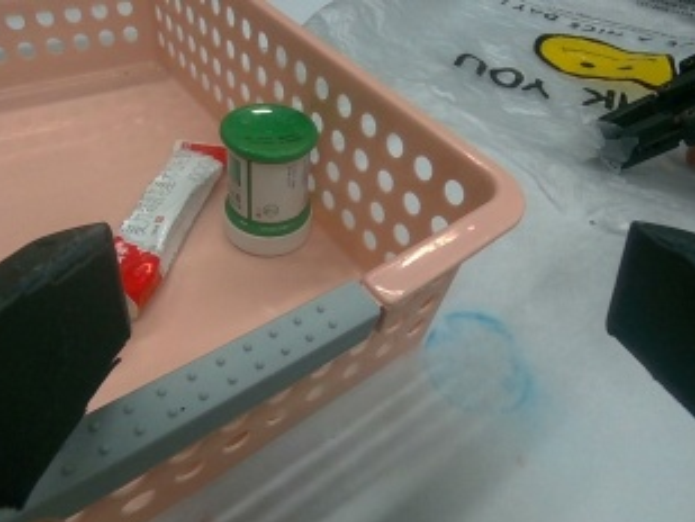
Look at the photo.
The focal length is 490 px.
grip width for the green-lidded jar @ 268,178 (inches):
1.3
the green-lidded jar @ 268,178 measured length (inches):
2.5
the red-and-white tube @ 163,212 camera distance (inches):
8.3
